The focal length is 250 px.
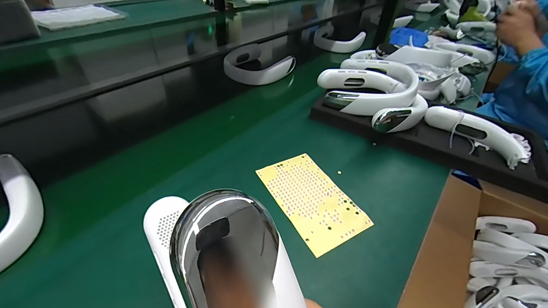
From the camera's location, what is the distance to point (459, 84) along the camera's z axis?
702 mm

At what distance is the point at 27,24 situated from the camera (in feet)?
2.948

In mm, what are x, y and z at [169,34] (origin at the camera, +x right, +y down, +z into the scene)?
(-677, -777, 1633)

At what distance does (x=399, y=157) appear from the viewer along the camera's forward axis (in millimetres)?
512

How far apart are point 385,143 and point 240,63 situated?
54.2 cm

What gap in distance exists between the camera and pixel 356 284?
334mm

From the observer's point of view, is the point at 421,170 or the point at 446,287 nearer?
the point at 421,170

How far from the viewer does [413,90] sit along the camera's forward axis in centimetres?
54.7

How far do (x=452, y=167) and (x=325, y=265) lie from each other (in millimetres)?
350

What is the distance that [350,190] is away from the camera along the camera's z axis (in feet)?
1.465

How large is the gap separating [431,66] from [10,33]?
1374 mm

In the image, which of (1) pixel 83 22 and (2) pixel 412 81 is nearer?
(2) pixel 412 81

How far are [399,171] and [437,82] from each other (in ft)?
0.990

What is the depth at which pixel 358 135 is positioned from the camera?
575mm

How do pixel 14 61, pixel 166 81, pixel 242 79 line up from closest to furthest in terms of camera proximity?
pixel 242 79
pixel 14 61
pixel 166 81

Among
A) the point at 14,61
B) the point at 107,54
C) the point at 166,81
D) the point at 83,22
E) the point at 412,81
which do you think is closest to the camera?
the point at 412,81

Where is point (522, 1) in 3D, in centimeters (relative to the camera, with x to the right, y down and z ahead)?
(79.7, -48.9, 81.0)

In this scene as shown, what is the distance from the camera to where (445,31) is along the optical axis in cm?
120.9

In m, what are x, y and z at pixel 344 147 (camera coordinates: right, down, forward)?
(0.151, -0.013, 0.541)

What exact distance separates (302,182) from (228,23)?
2.368 metres

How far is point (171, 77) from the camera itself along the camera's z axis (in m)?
1.758

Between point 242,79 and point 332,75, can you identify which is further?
point 242,79

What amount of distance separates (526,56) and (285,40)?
6.956 ft
